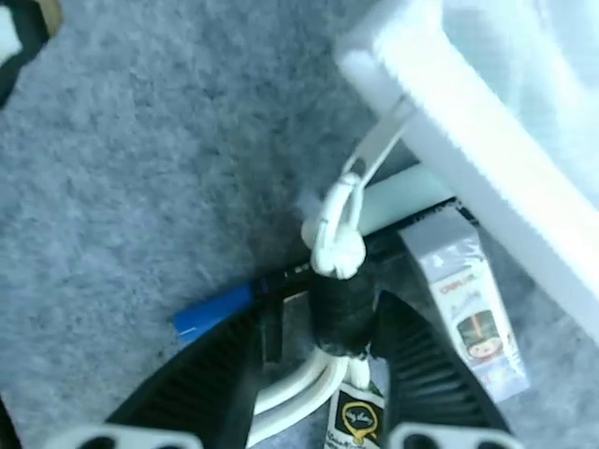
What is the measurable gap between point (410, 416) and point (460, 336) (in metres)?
0.037

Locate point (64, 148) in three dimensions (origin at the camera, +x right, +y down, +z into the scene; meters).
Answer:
(-0.065, -0.020, 0.113)

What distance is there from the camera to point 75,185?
0.116m

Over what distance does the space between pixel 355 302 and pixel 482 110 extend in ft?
0.174

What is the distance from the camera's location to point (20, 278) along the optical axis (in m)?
0.123

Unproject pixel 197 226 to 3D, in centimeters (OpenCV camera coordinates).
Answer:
(-3.2, 0.1, 12.1)

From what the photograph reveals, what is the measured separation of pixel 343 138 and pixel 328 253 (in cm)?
3.4

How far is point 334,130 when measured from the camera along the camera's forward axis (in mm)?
114

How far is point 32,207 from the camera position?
0.384ft

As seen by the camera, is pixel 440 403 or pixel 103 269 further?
pixel 103 269

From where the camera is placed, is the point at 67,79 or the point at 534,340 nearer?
the point at 67,79

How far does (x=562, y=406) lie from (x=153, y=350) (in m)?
0.138

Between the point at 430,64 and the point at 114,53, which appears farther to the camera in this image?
the point at 114,53

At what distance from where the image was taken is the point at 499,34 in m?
0.106

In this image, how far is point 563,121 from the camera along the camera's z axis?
4.37 inches

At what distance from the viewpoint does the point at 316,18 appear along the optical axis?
106 mm

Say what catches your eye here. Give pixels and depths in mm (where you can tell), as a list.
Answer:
- blue-capped pen (210, 311): 124 mm
- white barrel (413, 189): 111 mm
- small wrapped packet (464, 310): 108 mm
- pull cord (338, 245)
- grey felt (139, 169): 115 mm

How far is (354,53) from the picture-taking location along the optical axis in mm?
78
